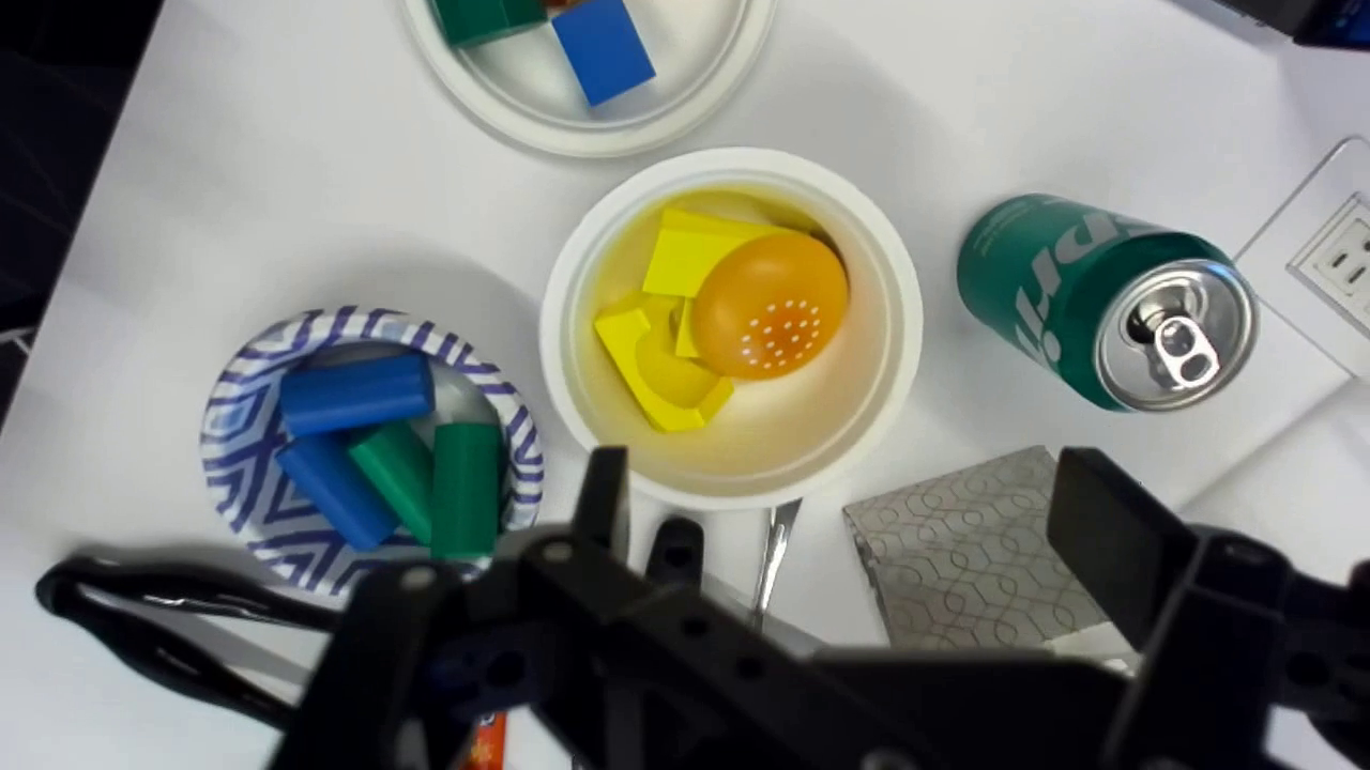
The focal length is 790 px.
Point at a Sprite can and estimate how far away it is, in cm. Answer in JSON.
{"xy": [1080, 289], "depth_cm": 26.0}
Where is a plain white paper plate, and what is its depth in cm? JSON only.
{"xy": [584, 137], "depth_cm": 32.5}
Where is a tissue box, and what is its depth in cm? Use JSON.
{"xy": [962, 544], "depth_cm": 35.4}
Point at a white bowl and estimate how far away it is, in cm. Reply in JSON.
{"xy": [731, 486], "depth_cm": 33.7}
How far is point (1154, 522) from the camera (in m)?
0.127
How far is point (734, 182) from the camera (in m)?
0.301
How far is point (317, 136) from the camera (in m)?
0.333
